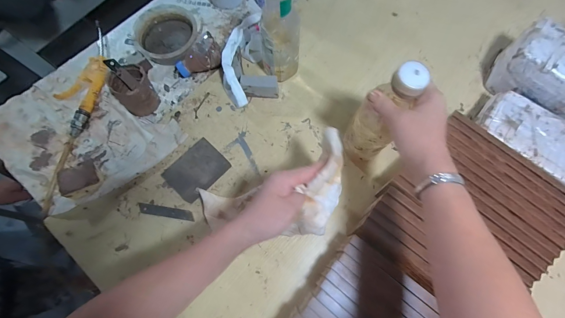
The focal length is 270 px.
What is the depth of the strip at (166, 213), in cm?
48.0
